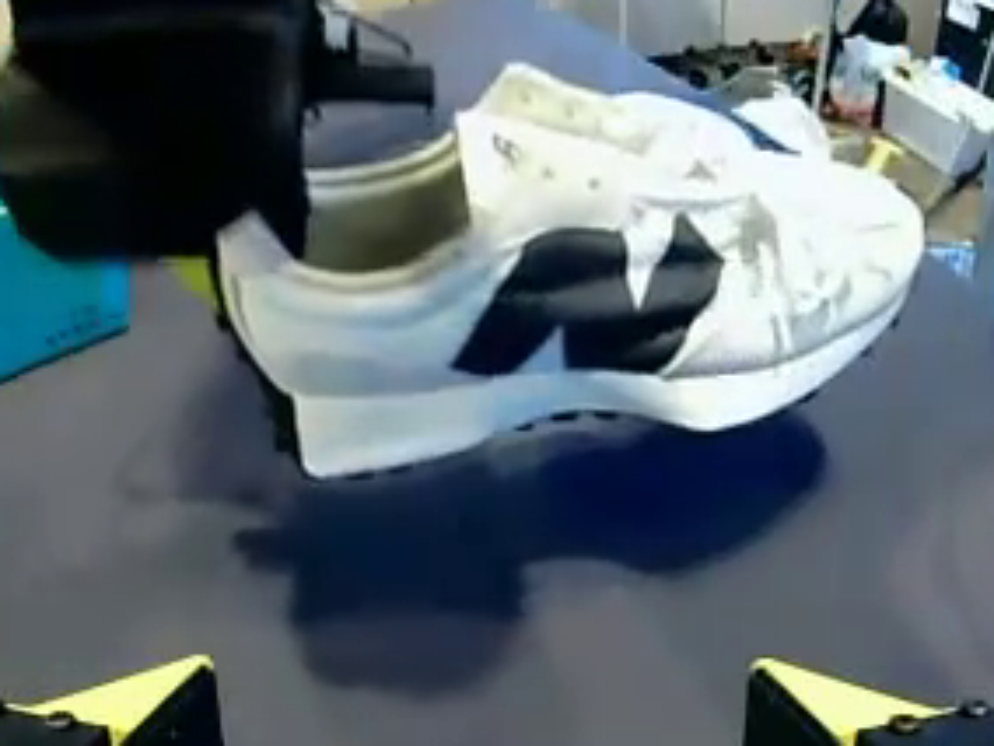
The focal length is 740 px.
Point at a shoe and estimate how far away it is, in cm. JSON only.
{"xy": [607, 253], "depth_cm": 24.1}
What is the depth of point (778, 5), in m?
2.554
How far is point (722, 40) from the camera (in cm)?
259.3
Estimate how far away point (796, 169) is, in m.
0.260
